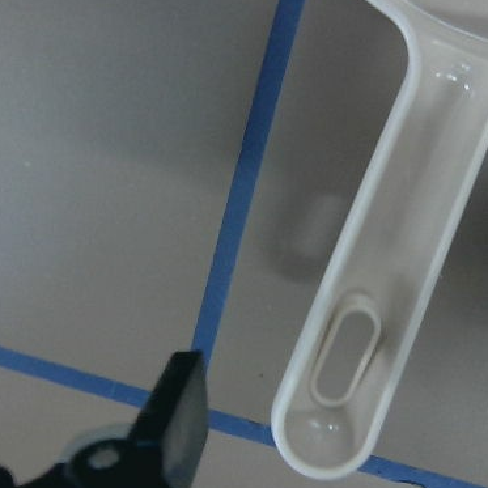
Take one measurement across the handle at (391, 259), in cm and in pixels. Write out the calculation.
True span ≈ 13.6 cm
Edges: (307, 475), (470, 57)
Span in the image = √((470 - 307)² + (475 - 57)²) = 449 px
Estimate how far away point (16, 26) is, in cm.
24.3
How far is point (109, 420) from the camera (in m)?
0.278
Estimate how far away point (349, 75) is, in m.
0.242
